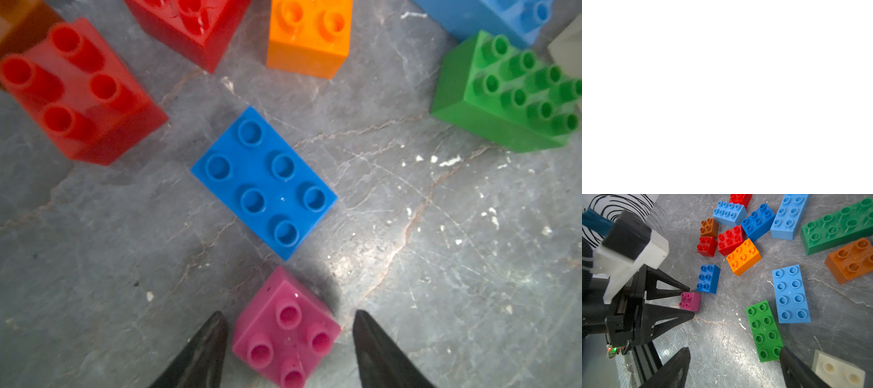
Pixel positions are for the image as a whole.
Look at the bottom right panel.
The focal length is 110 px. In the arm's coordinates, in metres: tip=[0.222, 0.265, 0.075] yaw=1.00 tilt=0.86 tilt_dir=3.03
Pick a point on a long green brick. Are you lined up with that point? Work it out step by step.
Long green brick: at (764, 331)
Where the gripper would land if lowered straight down: (752, 344)
Gap right in the image ~ 0.016 m
Gap up in the image ~ 0.015 m
Image right, in the arm's axes = (cos(yaw), sin(yaw)) = (cos(1.00), sin(1.00)) = (0.540, 0.841)
Image up, in the arm's axes = (-sin(yaw), cos(yaw)) = (-0.841, 0.540)
Move = gap right * image right + gap up * image up = 0.016 * (0.540, 0.841) + 0.015 * (-0.841, 0.540) = (-0.004, 0.022) m
Target = tip + move = (0.222, 0.265) + (-0.004, 0.022) = (0.218, 0.287) m
Distance to move = sqrt((-0.004)**2 + 0.022**2) = 0.022 m
Lined up (within 0.02 m)? 0.022 >= 0.02, so no
